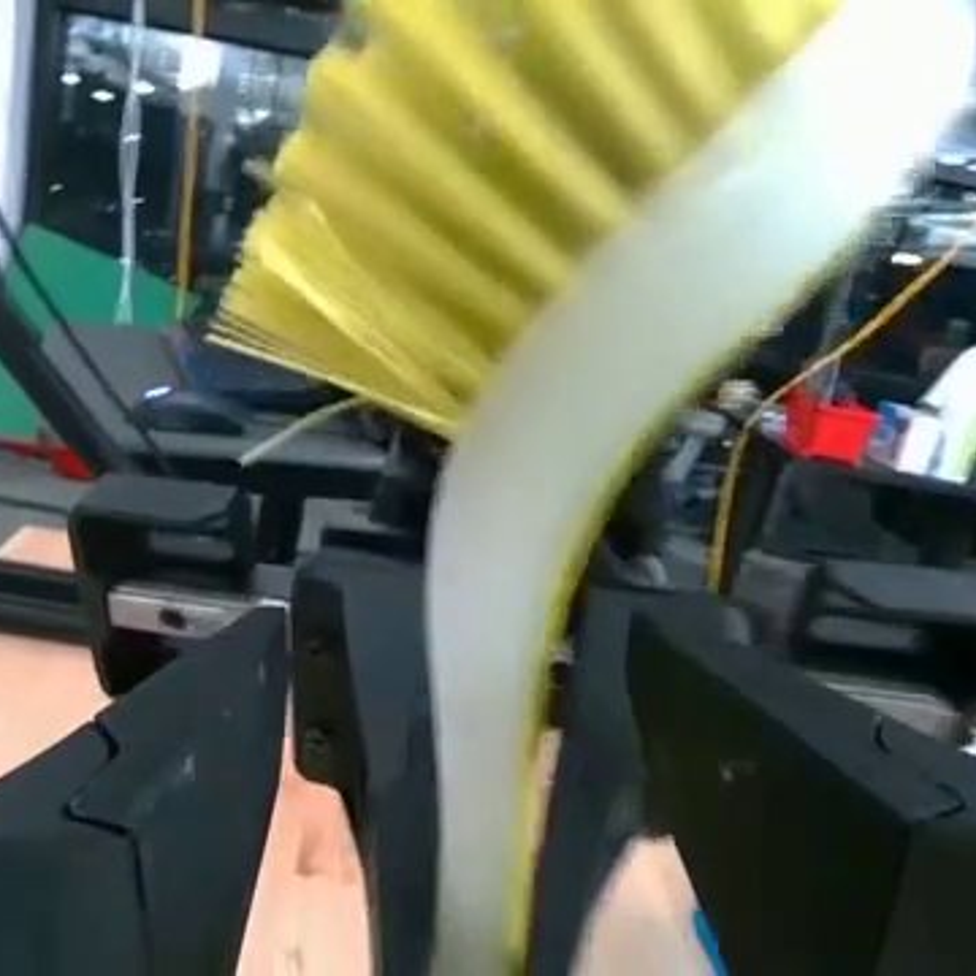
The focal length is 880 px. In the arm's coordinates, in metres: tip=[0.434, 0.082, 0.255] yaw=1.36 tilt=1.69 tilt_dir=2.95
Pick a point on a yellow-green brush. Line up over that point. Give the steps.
Yellow-green brush: pixel (589, 408)
Where the gripper would land: (466, 665)
Gap right in the picture ≈ 0.005 m
Gap up in the picture ≈ -0.011 m (measured in the arm's xy plane; from this camera angle, the point appears above the landing spot)
Picture right, in the arm's axes = (cos(yaw), sin(yaw)) = (cos(1.36), sin(1.36)) = (0.209, 0.978)
Picture up, in the arm's axes = (-sin(yaw), cos(yaw)) = (-0.978, 0.209)
Move = gap right × picture right + gap up × picture up = 0.005 × (0.209, 0.978) + (-0.011) × (-0.978, 0.209) = (0.012, 0.003) m
Goal = tip + move = (0.434, 0.082) + (0.012, 0.003) = (0.446, 0.085) m
Length of the move = √(0.012² + 0.003²) = 0.012 m
Lined up before the move (within 0.02 m)? 0.012 < 0.02, so yes
